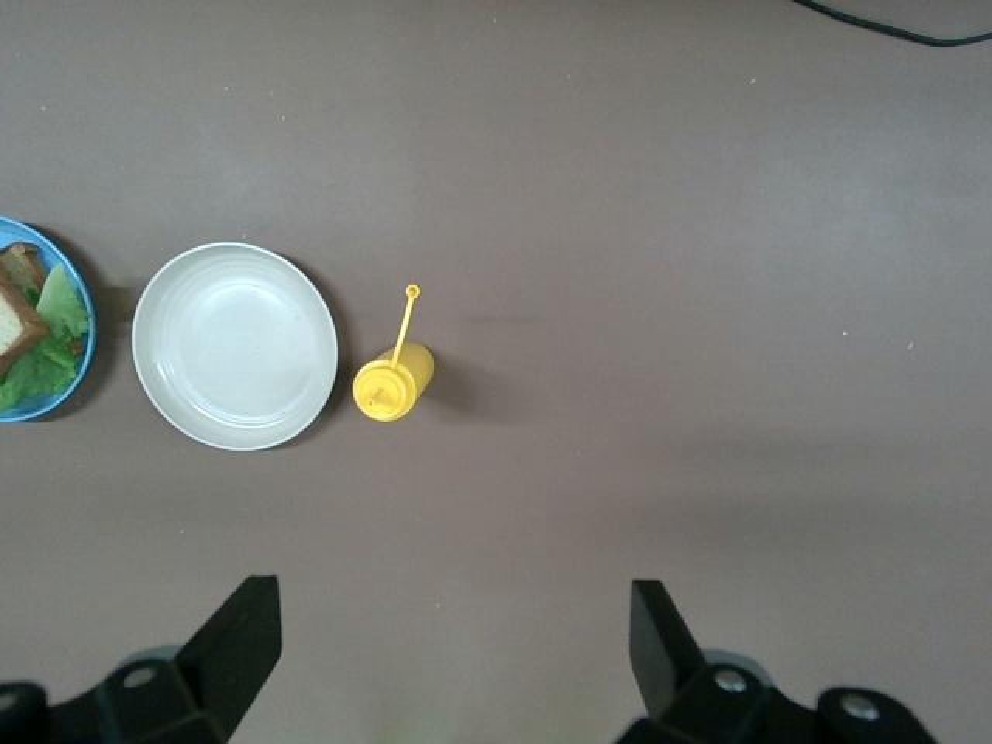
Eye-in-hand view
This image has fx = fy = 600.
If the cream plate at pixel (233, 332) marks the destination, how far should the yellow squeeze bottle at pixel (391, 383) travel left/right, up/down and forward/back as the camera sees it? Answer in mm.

left by 181, up by 47, forward by 151

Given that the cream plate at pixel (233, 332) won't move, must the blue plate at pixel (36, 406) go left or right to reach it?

right

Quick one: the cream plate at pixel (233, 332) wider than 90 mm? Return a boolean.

true

